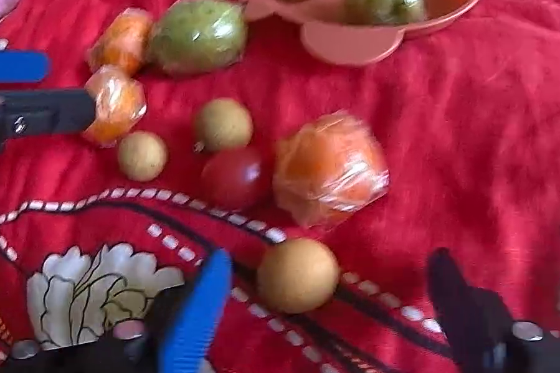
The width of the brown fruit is 0.029 meters.
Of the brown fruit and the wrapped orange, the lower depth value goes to the brown fruit.
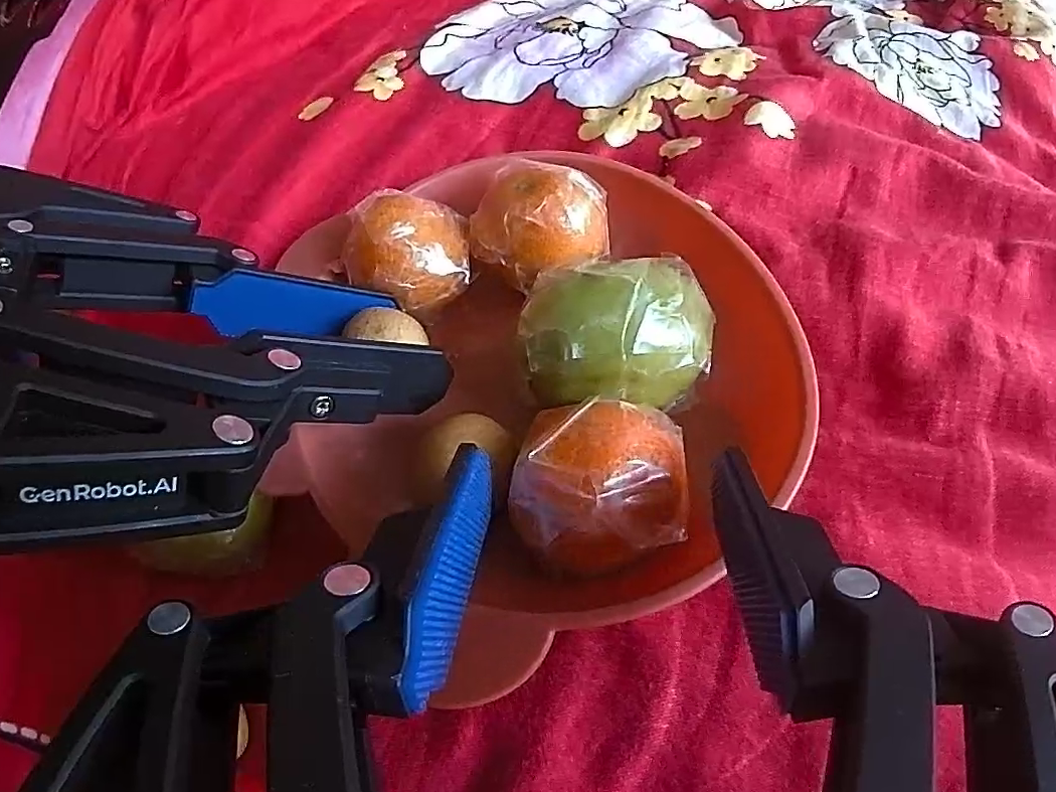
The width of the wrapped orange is 0.038 meters.
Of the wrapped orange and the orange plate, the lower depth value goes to the wrapped orange.
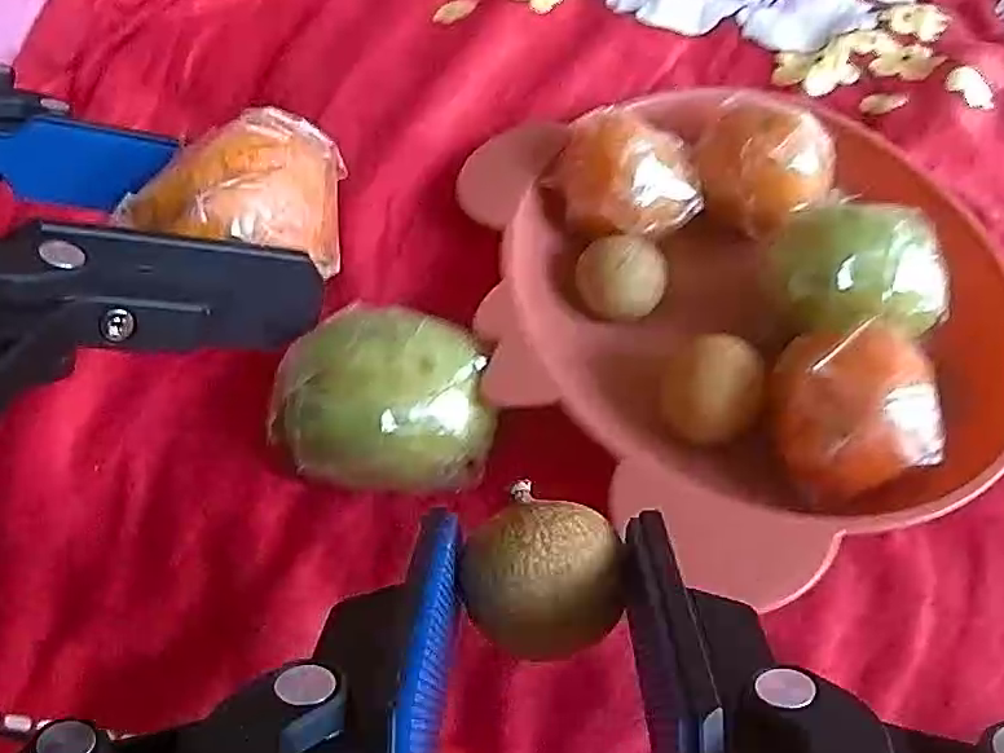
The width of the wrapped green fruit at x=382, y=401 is 0.050 meters.
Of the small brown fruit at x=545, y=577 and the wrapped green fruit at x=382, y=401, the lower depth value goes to the small brown fruit.
